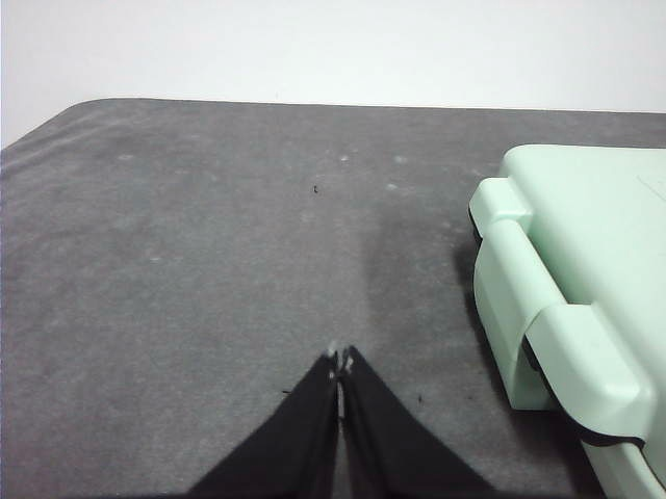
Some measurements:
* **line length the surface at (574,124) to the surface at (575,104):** 8cm
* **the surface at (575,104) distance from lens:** 70cm
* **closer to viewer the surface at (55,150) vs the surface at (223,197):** the surface at (223,197)
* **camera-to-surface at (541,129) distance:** 62cm
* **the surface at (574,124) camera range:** 64cm
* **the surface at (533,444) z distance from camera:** 23cm
